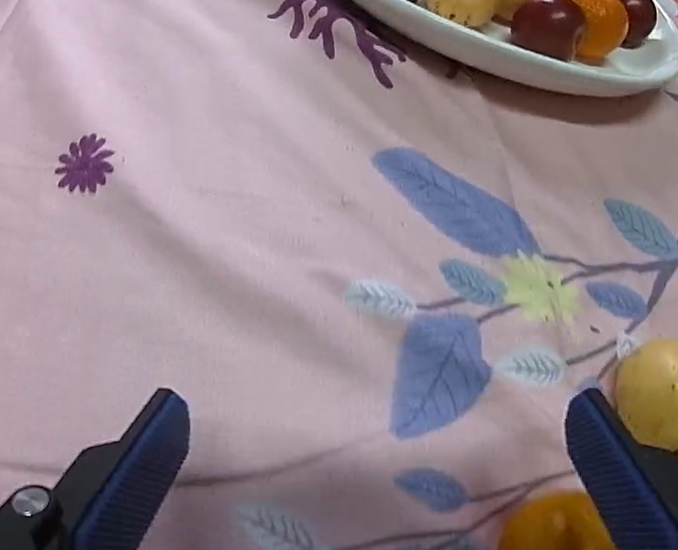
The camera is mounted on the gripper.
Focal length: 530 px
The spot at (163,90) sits two hundred nine millimetres from the camera.
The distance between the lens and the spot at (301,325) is one hundred sixty-two millimetres.
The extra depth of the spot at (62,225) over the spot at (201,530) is forty millimetres.
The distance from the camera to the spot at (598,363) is one hundred seventy millimetres.
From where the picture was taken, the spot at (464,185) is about two hundred six millimetres away.
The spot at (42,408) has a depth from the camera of one hundred thirty-five millimetres.
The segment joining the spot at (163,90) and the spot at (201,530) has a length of one hundred seventy-two millimetres.
